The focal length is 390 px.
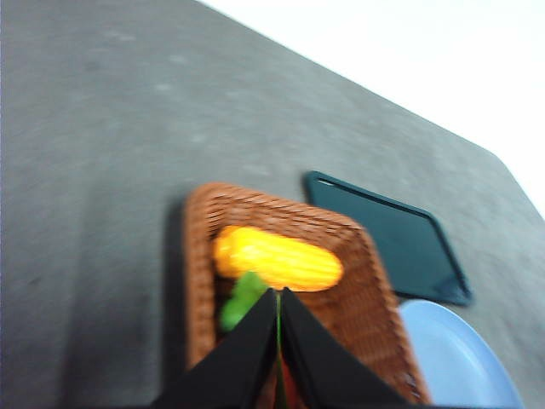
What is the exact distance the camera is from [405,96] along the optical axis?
0.914 meters

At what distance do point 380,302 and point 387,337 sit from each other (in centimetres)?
3.1

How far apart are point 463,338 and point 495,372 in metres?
0.049

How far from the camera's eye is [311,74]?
29.29 inches

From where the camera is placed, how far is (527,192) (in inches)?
43.57

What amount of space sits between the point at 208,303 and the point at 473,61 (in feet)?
2.843

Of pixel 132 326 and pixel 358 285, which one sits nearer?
pixel 132 326

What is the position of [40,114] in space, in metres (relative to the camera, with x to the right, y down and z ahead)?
(-0.215, -0.079, 0.344)

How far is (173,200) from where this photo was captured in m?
0.367

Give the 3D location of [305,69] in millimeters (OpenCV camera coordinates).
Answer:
(42, -258, 743)

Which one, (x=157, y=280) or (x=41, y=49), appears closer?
(x=157, y=280)

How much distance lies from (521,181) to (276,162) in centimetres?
93.7

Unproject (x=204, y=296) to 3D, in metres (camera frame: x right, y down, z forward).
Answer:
(-0.050, 0.059, 0.247)

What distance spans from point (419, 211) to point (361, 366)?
58.3cm

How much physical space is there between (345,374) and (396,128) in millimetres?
802

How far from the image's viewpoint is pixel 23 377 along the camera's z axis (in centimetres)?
22.5

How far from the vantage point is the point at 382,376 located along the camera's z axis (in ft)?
1.079

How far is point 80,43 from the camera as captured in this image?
0.428 m

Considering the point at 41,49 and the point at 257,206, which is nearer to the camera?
the point at 257,206

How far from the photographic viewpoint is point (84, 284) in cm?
27.7

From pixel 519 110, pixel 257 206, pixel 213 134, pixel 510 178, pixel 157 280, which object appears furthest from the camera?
pixel 510 178

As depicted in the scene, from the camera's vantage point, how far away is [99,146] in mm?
358

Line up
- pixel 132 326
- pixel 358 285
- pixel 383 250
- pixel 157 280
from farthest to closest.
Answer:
1. pixel 383 250
2. pixel 358 285
3. pixel 157 280
4. pixel 132 326
